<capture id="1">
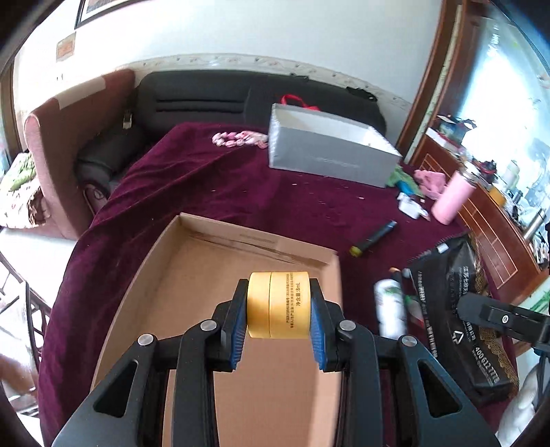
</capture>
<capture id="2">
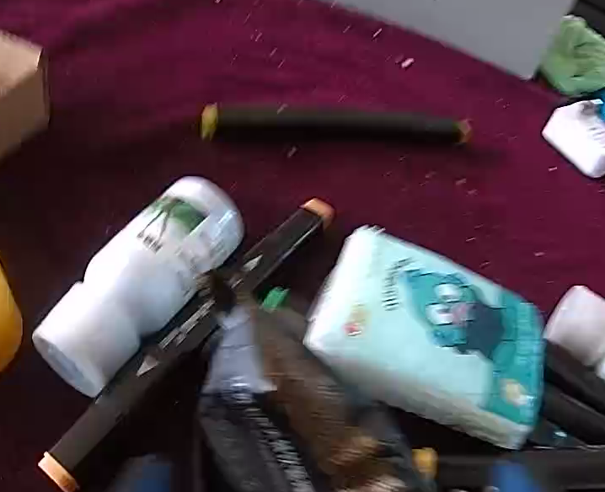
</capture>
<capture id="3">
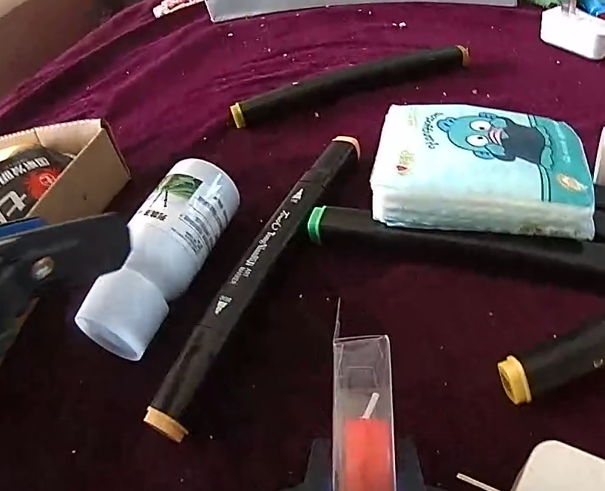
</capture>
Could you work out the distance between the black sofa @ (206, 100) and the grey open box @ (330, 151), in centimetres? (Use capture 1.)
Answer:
111.1 centimetres
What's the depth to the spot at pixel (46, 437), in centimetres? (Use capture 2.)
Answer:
14.3 centimetres
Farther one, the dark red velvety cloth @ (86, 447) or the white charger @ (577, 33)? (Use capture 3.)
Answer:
the white charger
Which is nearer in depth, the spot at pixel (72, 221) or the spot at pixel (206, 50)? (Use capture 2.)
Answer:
the spot at pixel (72, 221)
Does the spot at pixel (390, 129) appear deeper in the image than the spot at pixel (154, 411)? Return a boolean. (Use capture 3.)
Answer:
true
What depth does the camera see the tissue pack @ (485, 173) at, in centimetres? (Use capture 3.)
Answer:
13.6 centimetres
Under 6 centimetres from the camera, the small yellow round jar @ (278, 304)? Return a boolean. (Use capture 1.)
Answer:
false
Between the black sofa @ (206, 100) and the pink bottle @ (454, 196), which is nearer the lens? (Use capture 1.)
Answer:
the pink bottle
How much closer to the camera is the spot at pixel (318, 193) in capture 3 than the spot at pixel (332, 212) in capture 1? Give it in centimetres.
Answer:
17.7 centimetres
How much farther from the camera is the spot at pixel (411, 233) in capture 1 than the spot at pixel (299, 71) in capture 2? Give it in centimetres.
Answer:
6.3 centimetres
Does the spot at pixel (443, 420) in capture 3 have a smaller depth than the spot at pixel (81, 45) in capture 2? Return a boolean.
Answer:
true
